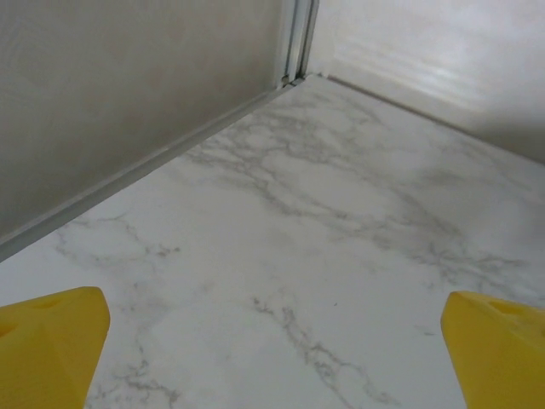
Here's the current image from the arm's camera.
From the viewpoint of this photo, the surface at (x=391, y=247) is 10.0 inches away.
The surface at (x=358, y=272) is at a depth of 9.2 inches.
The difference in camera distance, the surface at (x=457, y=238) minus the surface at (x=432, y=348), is 2.7 inches.
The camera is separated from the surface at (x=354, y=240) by 10.0 inches.
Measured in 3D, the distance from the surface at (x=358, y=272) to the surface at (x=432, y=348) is 2.5 inches.
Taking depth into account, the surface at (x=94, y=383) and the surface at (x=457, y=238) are 10.6 inches apart.
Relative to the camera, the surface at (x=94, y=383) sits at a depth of 6.6 inches.
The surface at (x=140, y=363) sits 7.0 inches from the camera.
